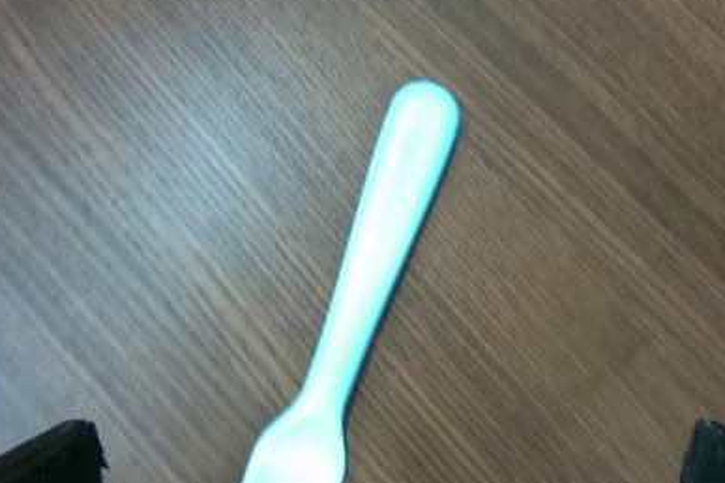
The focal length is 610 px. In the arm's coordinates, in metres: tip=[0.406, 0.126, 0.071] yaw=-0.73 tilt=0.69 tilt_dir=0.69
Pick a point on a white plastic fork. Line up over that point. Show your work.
White plastic fork: pixel (293, 480)
Going straight down, the gripper lands at: (356, 415)
Gap right in the image ≈ -0.017 m
Gap up in the image ≈ -0.017 m
Image right, in the arm's axes = (cos(yaw), sin(yaw)) = (cos(-0.73), sin(-0.73)) = (0.745, -0.667)
Image up, in the arm's axes = (-sin(yaw), cos(yaw)) = (0.667, 0.745)
Move = gap right × image right + gap up × image up = -0.017 × (0.745, -0.667) + (-0.017) × (0.667, 0.745) = (-0.024, -0.001) m
Goal = tip + move = (0.406, 0.126) + (-0.024, -0.001) = (0.382, 0.125) m
Length of the move = √((-0.024)² + (-0.001)²) = 0.024 m
Already lined up (within 0.02 m)? 0.024 ≥ 0.02, so no
